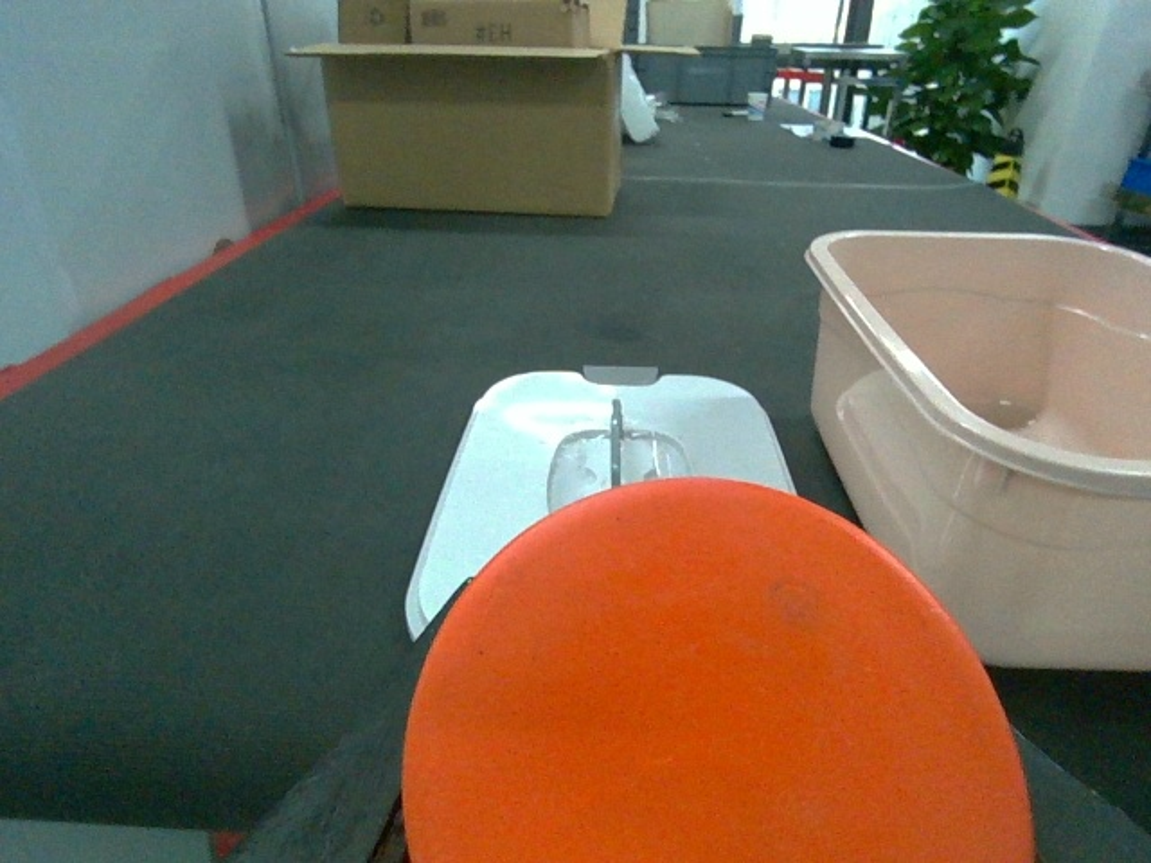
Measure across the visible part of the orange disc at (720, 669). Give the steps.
Real size: about 5.0 cm
Edges: (423, 669), (984, 669)
Size in pixels = 984 - 423 = 561 px
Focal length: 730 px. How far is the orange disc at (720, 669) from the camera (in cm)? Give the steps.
Depth = focal length * real size / size in pixels = 730 * 5.0 / 561 = 6.5 cm
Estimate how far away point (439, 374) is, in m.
0.677
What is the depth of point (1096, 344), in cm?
51.7
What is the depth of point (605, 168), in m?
1.161
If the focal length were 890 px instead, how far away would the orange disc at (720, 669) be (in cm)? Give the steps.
Depth = focal length * real size / size in pixels = 890 * 5.0 / 561 = 7.9 cm
